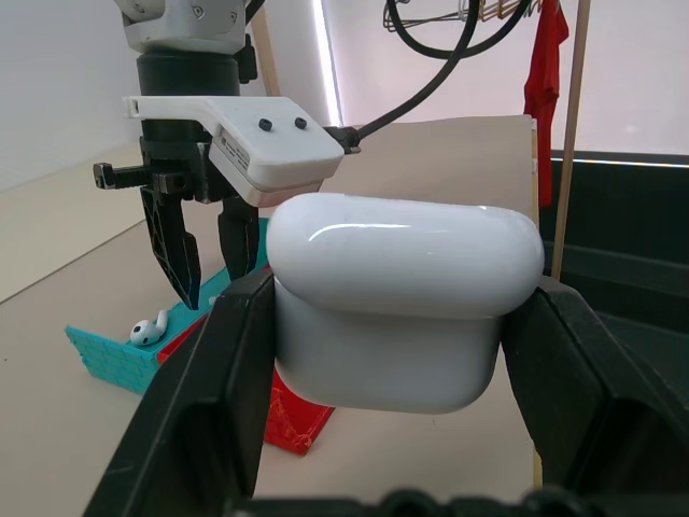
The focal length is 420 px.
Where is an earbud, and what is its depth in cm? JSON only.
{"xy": [146, 333], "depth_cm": 24.4}
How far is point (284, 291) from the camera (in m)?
0.09
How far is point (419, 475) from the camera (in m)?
0.16
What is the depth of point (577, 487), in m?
0.07
